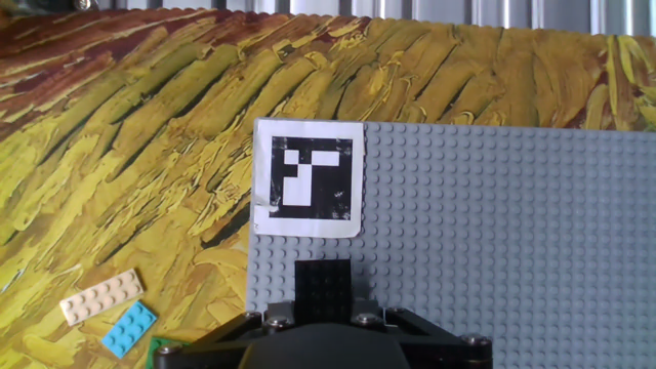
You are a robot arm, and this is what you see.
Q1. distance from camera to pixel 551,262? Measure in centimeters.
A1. 28.6

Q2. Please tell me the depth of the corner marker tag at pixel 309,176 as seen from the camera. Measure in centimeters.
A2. 28.3

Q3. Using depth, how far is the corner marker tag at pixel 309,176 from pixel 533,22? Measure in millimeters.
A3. 173

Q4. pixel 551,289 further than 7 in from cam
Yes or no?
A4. yes

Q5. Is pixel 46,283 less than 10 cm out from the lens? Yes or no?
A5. no

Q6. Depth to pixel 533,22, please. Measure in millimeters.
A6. 296

